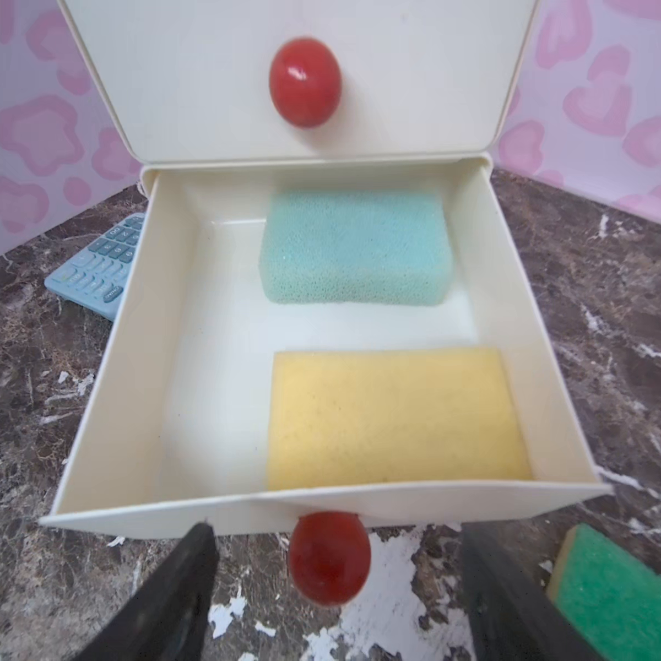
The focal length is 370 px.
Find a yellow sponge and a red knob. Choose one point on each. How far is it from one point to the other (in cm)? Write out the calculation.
Yellow sponge: at (377, 416), depth ≈ 17.4 cm
Red knob: at (303, 74), depth ≈ 15.5 cm
Gap across the image ≈ 14.1 cm
Depth gap = 17.4 - 15.5 = 1.9 cm
Distance = √(gap across the image² + depth gap²) = √(14.1² + 1.9²) = 14.2 cm
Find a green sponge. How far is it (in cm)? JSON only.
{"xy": [630, 613], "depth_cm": 18.2}
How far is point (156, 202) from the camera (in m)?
0.206
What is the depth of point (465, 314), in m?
0.223
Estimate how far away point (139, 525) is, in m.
0.143
